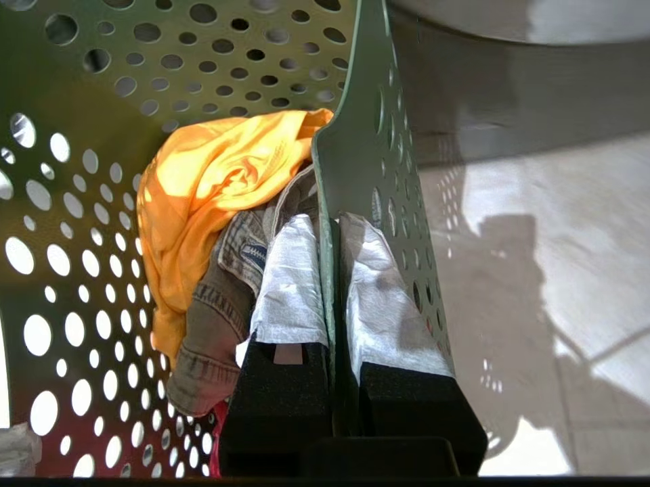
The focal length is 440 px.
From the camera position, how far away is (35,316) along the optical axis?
0.17 meters

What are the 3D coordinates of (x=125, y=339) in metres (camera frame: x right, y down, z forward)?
(-0.103, 0.049, 0.216)

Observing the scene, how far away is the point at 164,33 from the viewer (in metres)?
0.21

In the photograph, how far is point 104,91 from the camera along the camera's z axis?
215 mm

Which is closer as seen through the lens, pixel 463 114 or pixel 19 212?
pixel 19 212

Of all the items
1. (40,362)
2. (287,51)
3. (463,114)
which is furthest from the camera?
(463,114)

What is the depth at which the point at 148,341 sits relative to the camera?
23.4cm

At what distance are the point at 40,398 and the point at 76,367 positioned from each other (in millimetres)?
19

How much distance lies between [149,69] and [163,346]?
0.15 m

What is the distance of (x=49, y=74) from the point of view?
0.623 ft

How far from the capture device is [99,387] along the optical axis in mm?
195

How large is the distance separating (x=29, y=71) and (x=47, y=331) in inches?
4.56

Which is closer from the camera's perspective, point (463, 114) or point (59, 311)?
point (59, 311)

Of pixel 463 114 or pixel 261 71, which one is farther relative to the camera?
pixel 463 114

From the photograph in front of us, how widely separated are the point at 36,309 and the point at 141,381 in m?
0.07

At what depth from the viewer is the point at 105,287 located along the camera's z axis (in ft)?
0.69

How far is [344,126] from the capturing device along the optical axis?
0.13 meters

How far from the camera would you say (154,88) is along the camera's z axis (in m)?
0.24

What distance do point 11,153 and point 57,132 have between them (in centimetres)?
2.7

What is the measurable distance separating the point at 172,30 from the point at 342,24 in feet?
0.28

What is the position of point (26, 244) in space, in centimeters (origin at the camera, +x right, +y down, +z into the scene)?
(-12.6, 0.0, 17.3)

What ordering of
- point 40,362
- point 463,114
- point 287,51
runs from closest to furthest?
point 40,362
point 287,51
point 463,114

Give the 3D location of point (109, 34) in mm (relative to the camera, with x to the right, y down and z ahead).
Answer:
(-104, -101, 200)
